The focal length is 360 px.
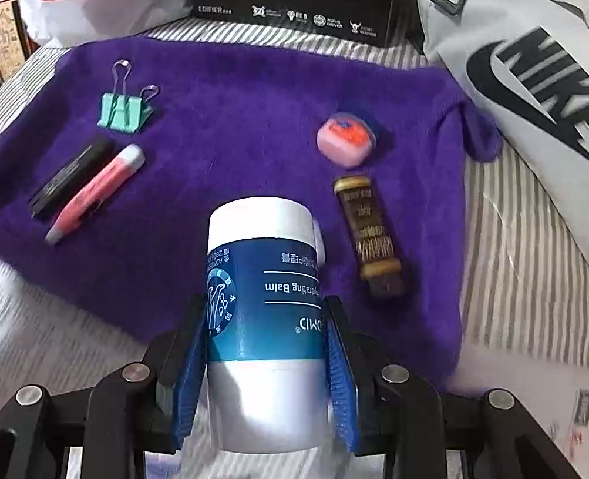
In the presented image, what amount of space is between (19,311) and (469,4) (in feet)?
1.275

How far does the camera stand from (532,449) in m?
0.054

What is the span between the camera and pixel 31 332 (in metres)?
0.181

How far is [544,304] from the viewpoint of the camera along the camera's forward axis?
18.7 cm

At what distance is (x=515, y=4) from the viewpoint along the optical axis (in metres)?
0.176

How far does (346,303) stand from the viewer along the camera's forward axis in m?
0.187

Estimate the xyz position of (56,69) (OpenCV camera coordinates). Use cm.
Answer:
(-22.3, -15.7, 25.7)

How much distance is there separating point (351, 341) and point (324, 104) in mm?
199

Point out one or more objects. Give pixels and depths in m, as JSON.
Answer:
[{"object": "small pink round case", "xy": [346, 140], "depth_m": 0.216}, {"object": "brown-and-gold tube", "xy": [374, 237], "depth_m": 0.193}, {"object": "mint binder clip", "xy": [124, 110], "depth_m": 0.239}, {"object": "black stick", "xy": [74, 178], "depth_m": 0.219}, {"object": "blue-and-white balm bottle", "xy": [265, 307], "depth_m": 0.097}]

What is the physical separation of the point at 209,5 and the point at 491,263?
13.82 inches

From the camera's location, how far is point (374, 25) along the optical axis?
0.931ft

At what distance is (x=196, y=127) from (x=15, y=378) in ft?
0.713

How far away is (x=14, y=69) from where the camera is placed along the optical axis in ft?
1.835

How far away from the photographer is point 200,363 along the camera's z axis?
0.094 meters

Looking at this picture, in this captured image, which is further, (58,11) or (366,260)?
(58,11)

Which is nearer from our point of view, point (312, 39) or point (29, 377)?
point (29, 377)

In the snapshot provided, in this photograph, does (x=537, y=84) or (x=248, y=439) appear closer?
(x=248, y=439)

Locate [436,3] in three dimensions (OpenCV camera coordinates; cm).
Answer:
(11.5, -18.0, 22.3)
